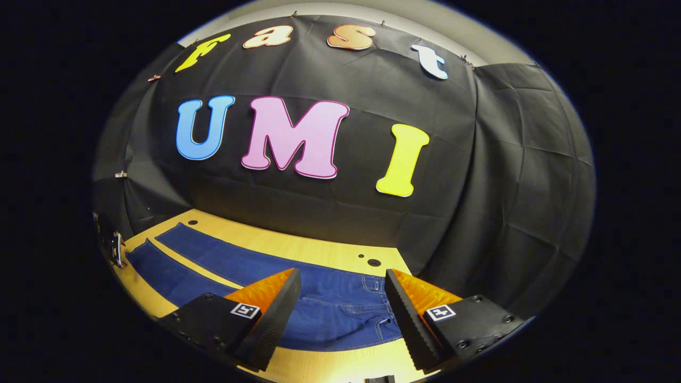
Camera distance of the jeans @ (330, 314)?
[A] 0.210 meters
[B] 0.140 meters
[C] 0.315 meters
[C] 0.315 meters
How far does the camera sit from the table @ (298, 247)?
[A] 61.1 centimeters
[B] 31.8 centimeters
[A] 61.1 centimeters
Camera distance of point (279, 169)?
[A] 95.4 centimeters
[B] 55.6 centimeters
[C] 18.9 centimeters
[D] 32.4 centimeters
[B] 55.6 centimeters
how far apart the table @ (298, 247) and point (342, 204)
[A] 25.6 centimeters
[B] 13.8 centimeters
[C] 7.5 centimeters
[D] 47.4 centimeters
[A] 25.6 centimeters
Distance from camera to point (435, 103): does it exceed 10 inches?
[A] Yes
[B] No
[A] Yes
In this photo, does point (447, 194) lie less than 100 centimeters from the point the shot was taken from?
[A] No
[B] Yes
[B] Yes
